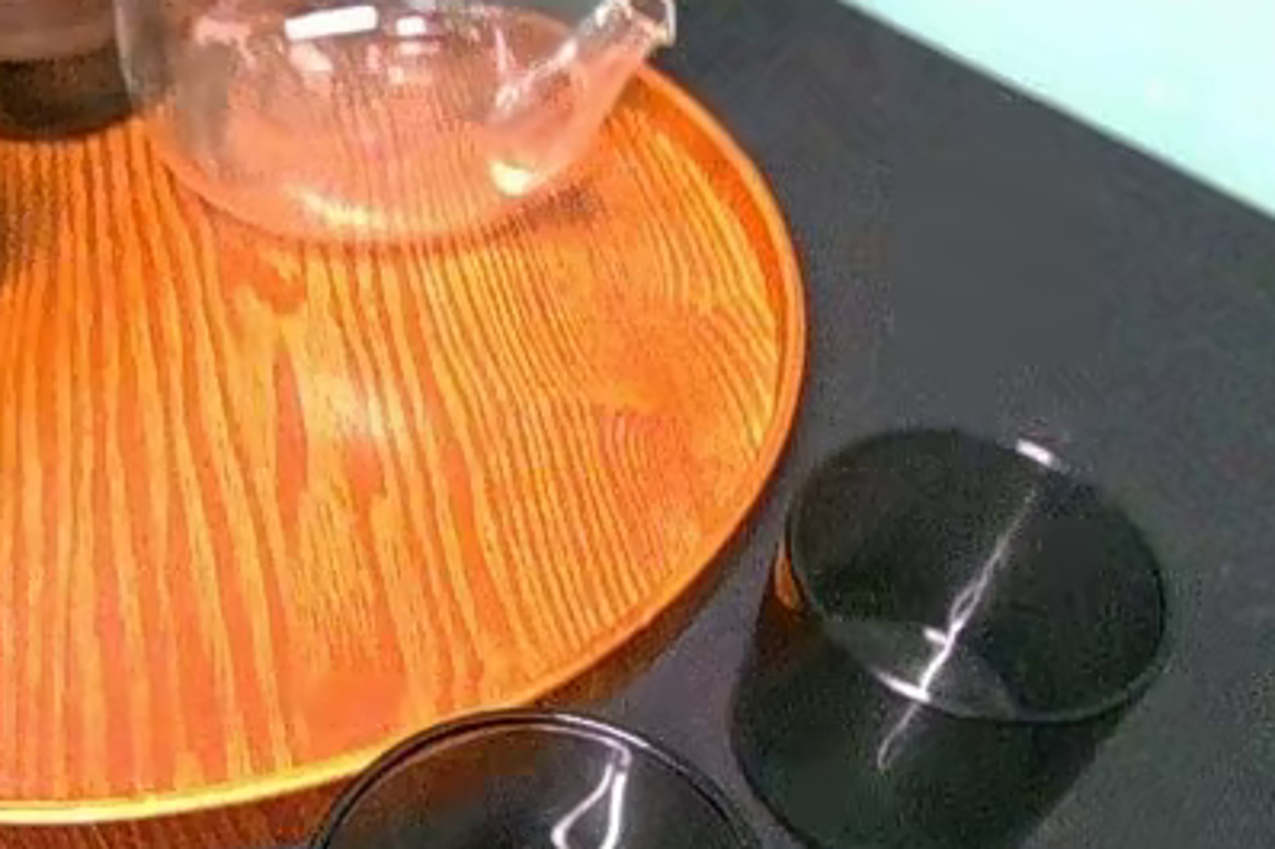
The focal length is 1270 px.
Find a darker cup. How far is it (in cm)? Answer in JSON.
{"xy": [965, 613], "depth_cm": 26.7}
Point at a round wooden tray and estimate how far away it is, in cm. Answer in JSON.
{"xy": [68, 591], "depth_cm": 27.5}
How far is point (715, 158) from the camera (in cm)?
37.1
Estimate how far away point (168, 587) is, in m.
0.276
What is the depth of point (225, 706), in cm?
25.7
